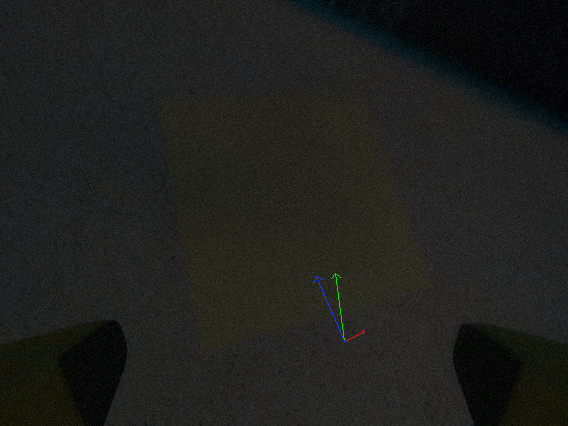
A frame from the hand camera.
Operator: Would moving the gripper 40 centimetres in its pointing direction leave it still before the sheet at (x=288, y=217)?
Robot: no
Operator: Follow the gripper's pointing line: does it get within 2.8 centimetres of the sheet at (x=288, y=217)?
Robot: no
